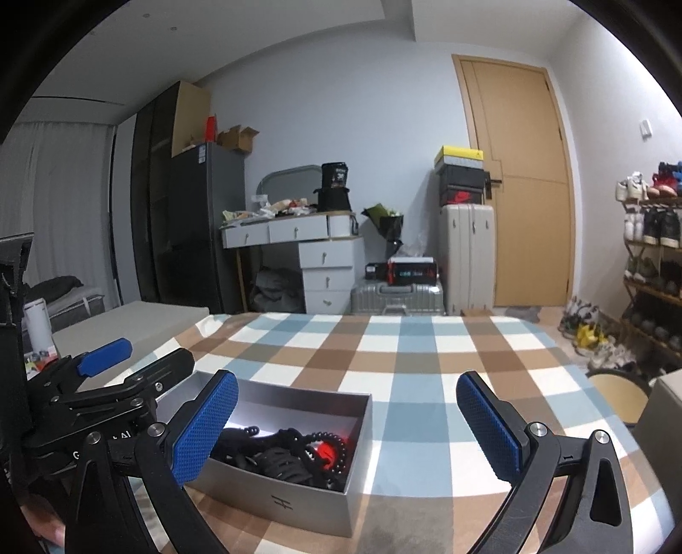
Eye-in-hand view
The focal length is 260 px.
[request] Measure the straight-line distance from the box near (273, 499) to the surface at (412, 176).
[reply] 1.96 m
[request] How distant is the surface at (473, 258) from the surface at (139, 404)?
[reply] 1.48 m
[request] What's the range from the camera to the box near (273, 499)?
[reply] 0.12 m
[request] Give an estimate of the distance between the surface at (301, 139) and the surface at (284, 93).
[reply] 0.53 m
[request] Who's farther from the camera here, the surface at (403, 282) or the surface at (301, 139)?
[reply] the surface at (301, 139)
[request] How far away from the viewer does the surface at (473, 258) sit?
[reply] 1.31 m
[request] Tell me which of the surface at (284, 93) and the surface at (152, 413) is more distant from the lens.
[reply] the surface at (284, 93)
